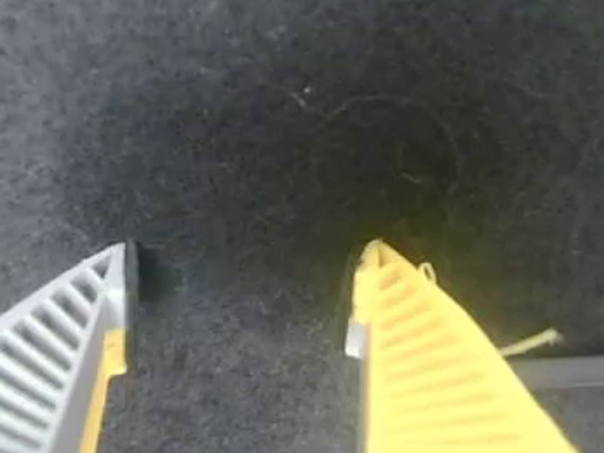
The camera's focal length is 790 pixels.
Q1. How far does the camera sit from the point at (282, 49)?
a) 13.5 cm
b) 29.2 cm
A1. a

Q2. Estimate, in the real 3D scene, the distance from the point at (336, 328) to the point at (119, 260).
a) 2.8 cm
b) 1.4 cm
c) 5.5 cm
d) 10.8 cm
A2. c

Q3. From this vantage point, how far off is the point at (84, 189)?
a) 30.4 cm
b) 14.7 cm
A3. b

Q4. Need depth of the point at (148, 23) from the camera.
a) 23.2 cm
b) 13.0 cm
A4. b

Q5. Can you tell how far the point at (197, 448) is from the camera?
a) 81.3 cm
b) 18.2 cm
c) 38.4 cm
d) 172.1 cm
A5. b

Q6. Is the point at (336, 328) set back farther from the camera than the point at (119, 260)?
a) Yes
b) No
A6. a

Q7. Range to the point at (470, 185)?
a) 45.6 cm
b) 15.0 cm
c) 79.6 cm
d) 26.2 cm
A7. b

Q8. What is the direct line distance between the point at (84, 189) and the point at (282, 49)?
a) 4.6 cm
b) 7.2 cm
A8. a

